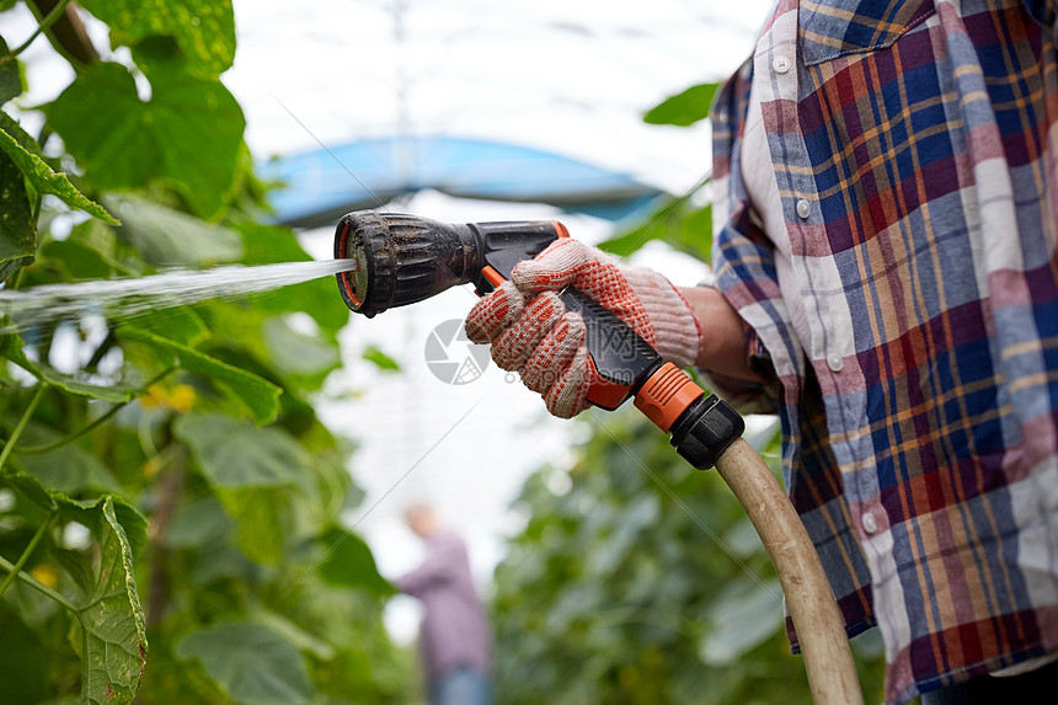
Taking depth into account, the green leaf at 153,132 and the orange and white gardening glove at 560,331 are 48.9 cm apart.
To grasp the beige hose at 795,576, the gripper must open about 2.5 cm.
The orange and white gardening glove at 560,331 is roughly 10.0 cm across.
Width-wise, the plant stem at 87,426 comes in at 0.5 cm.
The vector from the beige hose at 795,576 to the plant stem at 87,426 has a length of 53.0 cm.
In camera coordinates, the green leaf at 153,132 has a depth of 106.7 cm.
